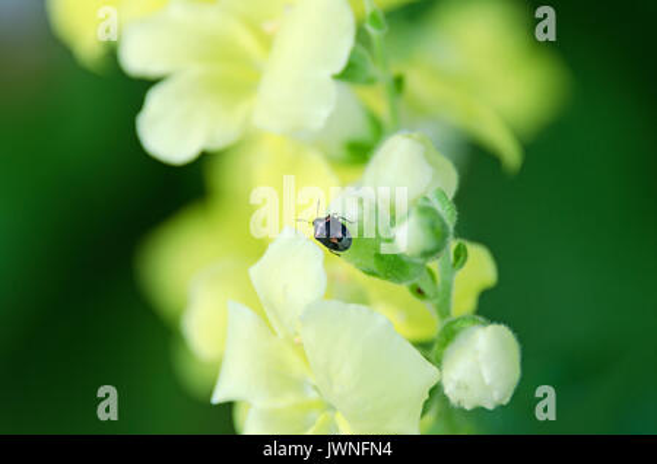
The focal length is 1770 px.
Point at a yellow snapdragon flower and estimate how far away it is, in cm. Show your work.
Location: (319, 355)
Edges: (231, 302), (418, 428)
Size in pixels = √((418 − 231)² + (428 − 302)²) = 225 px
Physical size ≈ 2.5 cm
Depth = focal length × physical size / size in pixels = 1770 × 2.5 / 225 = 19.7 cm
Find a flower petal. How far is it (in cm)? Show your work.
Location: (365, 368)
Edges: (310, 307), (418, 431)
Size in pixels = √((418 − 310)² + (431 − 307)²) = 164 px
Physical size ≈ 1.8 cm
Depth = focal length × physical size / size in pixels = 1770 × 1.8 / 164 = 19.4 cm
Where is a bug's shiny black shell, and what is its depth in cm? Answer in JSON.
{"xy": [332, 234], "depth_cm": 19.7}
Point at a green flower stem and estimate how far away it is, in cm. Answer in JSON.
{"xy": [444, 286], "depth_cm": 20.4}
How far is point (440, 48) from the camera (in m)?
0.290
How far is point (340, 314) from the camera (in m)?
0.189
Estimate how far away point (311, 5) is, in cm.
21.3
